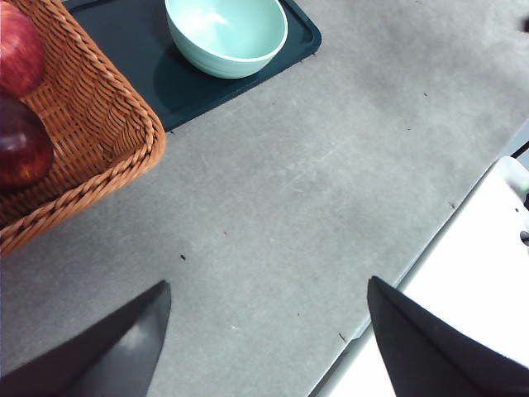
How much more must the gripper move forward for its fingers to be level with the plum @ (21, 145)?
13.9 cm

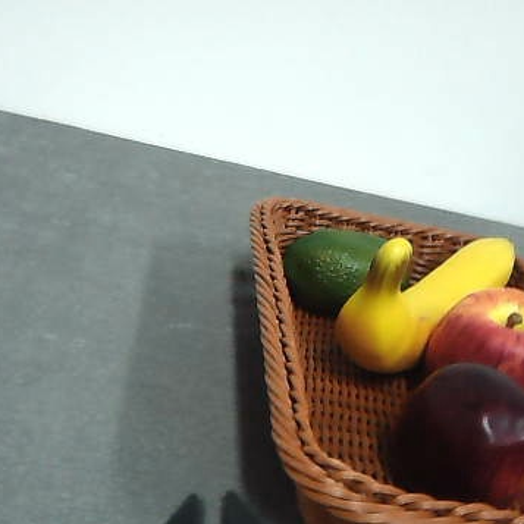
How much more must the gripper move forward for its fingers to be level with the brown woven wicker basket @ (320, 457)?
9.8 cm

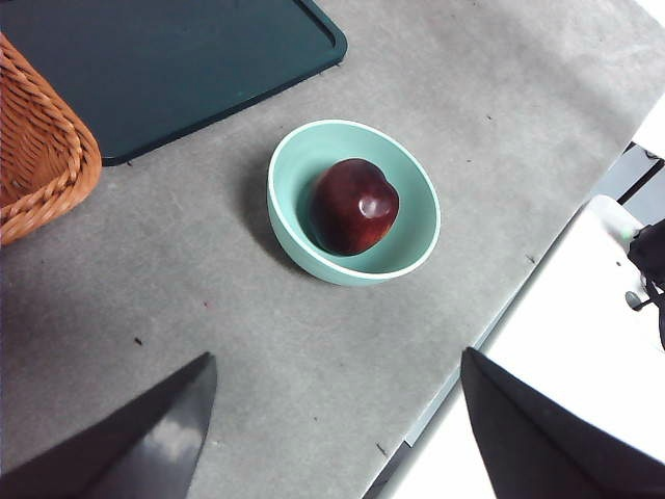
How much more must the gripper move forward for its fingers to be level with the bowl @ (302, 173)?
24.4 cm

